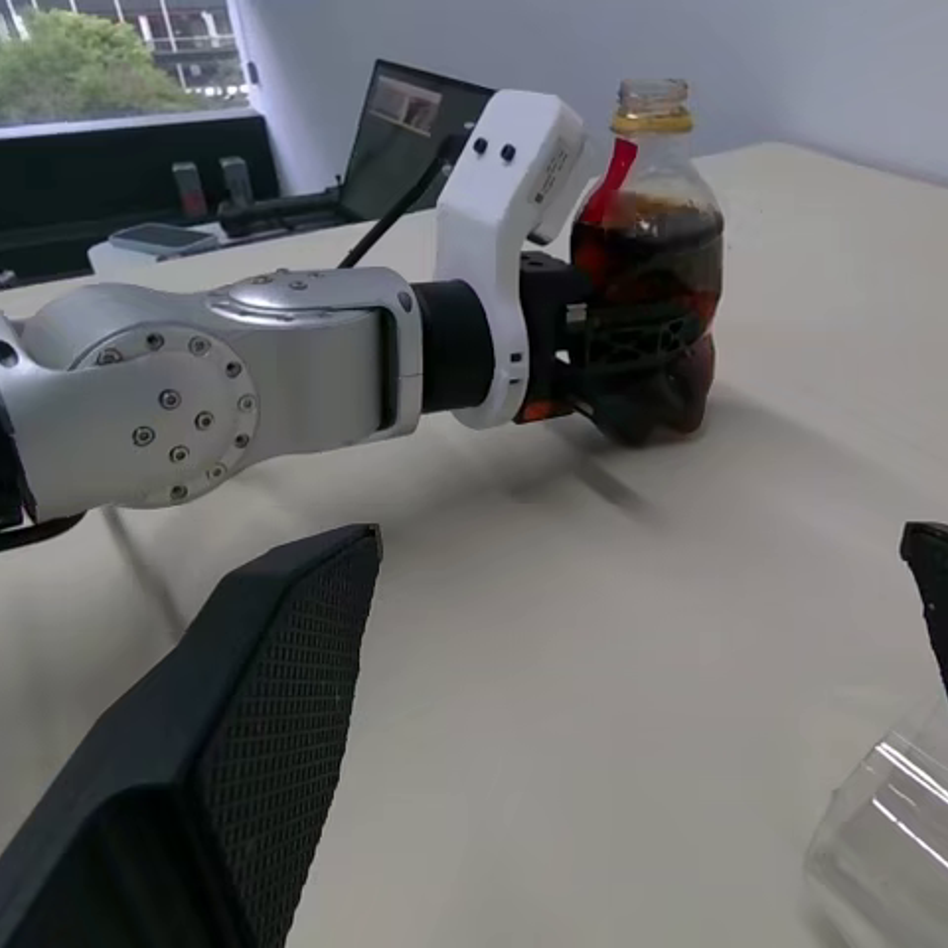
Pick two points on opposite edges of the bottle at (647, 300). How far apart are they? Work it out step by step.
True size ≈ 15.4 cm
Opposite edges: (647, 81), (647, 439)
Size in the image = 439 - 81 = 358 px
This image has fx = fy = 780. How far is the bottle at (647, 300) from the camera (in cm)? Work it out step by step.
Depth = focal length * true size / size in the image = 780 * 15.4 / 358 = 33.6 cm
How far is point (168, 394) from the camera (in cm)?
23.0
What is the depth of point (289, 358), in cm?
25.2
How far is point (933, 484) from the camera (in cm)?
34.8
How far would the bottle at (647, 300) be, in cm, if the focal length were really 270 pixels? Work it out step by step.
Depth = focal length * true size / size in the image = 270 * 15.4 / 358 = 11.6 cm
